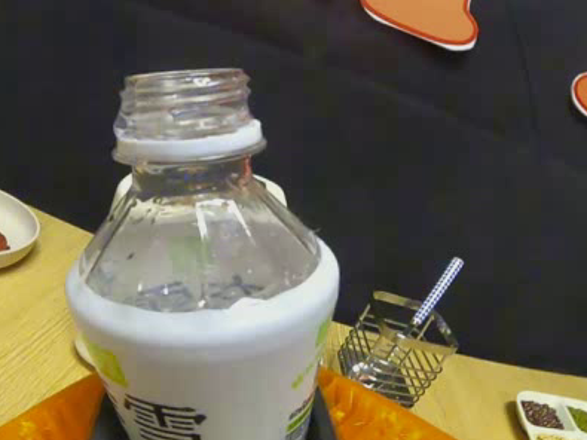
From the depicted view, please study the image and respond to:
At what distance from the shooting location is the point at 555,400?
46.0cm

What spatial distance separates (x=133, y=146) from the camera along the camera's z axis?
3.44 inches

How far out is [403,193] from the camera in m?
0.55

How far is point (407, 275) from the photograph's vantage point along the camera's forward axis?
57.2 centimetres

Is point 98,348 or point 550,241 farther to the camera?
point 550,241

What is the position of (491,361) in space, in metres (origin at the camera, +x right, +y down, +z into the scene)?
(0.256, 0.210, 0.564)

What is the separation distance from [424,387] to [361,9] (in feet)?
1.46

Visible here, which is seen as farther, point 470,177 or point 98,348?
point 470,177

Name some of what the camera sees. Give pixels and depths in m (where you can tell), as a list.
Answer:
- bottle [205, 332]: 0.082 m
- divided dish [575, 430]: 0.402 m
- wire holder [396, 350]

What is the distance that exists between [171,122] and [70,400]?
94 millimetres

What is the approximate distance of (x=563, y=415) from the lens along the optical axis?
0.43 m

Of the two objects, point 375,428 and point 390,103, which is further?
point 390,103

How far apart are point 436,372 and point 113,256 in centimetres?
35.6

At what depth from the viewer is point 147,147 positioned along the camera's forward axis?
0.09 metres

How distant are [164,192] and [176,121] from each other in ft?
0.05

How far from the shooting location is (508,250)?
21.96 inches

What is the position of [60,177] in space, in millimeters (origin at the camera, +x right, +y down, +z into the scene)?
(-303, -59, 582)

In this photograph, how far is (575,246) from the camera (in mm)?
553
